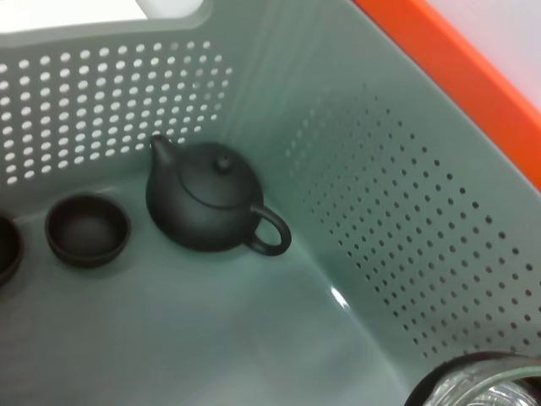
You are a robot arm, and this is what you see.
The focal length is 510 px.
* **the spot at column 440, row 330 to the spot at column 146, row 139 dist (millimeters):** 223
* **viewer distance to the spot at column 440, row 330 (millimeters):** 319
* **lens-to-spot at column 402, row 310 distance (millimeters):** 337
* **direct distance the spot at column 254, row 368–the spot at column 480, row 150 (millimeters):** 185
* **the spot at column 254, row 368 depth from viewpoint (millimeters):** 321
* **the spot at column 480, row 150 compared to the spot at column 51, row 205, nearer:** spot at column 480, row 150
